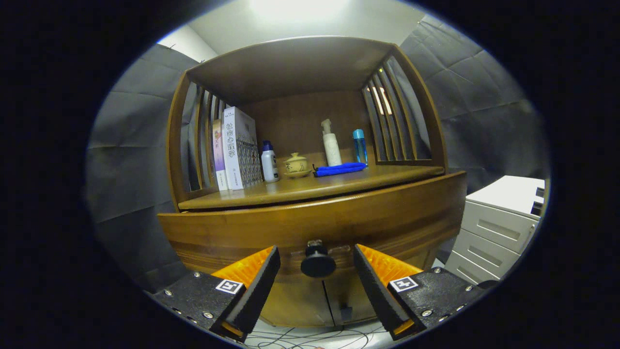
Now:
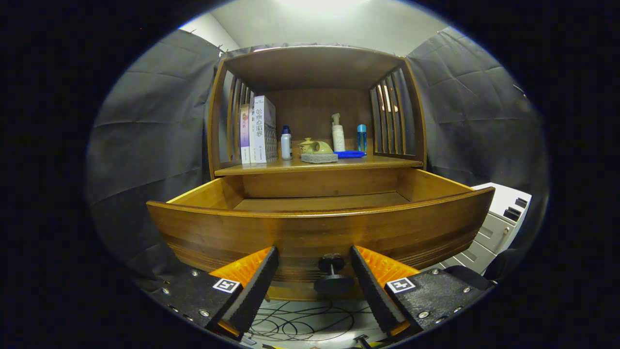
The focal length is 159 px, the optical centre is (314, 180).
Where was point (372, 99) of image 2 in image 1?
[365, 98]
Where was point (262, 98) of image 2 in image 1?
[232, 109]
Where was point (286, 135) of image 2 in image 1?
[268, 153]
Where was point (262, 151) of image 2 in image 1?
[237, 175]
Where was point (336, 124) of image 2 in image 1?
[327, 132]
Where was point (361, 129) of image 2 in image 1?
[358, 135]
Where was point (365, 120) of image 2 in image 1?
[361, 124]
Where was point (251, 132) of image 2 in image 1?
[225, 152]
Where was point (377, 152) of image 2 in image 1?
[380, 161]
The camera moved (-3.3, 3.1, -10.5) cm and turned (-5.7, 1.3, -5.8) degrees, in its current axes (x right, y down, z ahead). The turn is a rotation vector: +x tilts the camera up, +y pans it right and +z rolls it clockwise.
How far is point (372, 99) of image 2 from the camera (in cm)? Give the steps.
In image 1: (365, 98)
Lens distortion: too large to triangulate
Depth ≈ 57.0 cm
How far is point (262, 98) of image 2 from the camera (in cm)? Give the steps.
In image 1: (232, 109)
Lens distortion: too large to triangulate
Depth ≈ 40.3 cm
